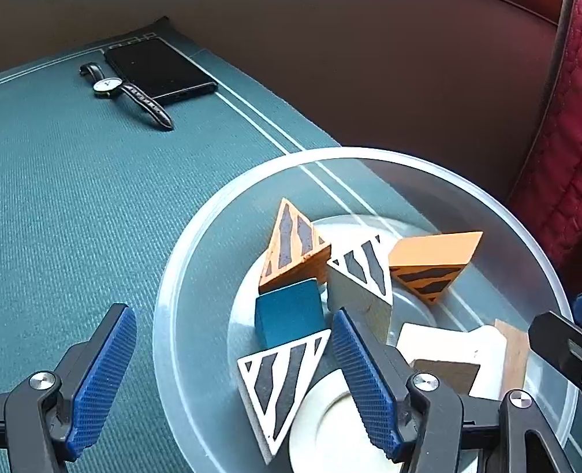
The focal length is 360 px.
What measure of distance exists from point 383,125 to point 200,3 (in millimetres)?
332

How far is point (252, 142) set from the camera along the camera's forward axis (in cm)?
26.7

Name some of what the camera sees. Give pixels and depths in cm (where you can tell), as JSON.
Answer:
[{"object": "black phone", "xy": [162, 70], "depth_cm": 31.7}, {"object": "wristwatch", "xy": [127, 96]}, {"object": "clear plastic bowl", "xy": [174, 345]}, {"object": "white disc", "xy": [341, 454], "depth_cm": 11.7}, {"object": "blue block", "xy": [289, 319], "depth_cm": 15.2}]

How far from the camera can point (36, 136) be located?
0.24m

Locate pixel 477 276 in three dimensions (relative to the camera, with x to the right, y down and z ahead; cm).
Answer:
(12.5, 2.8, 21.1)

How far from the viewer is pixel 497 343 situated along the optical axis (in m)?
0.14

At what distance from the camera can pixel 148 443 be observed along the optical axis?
12.5 cm

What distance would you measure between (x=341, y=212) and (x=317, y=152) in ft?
0.14

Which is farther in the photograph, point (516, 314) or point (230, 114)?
point (230, 114)

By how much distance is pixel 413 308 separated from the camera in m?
0.19

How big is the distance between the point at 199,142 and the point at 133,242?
0.343ft

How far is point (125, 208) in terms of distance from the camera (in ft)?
0.68

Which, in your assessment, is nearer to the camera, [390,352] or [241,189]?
[390,352]

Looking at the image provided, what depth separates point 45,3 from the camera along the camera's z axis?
1.219ft

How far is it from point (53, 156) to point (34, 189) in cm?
3.9

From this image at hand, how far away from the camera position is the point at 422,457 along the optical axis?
5.6cm

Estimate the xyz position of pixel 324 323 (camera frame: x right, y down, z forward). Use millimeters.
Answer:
(16, 39, 156)
